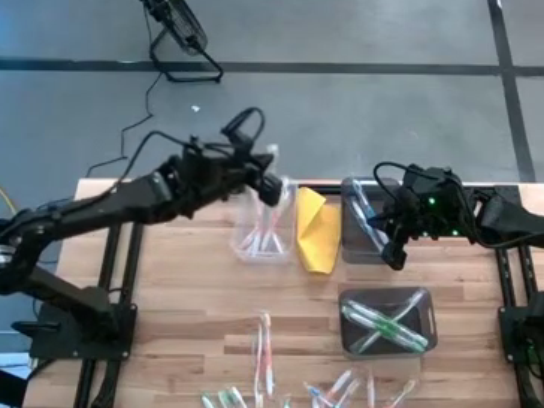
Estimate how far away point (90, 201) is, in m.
0.707
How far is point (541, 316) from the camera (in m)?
0.894
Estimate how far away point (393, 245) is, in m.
0.852
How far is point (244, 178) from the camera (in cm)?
84.5
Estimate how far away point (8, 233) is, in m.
0.710
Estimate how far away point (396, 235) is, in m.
0.874
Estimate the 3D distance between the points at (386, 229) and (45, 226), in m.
0.556
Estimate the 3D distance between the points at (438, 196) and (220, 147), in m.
0.352
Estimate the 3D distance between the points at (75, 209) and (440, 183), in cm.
55.6
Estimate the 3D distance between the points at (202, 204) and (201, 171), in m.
0.071
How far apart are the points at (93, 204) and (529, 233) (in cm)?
66.2
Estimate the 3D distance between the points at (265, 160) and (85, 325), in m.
0.460
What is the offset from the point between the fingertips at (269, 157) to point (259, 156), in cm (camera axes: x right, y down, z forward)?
-1.8, 0.3, -2.4
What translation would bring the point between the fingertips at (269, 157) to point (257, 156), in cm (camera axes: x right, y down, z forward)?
-2.0, 0.3, -2.6
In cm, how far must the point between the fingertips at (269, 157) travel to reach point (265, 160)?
3.4
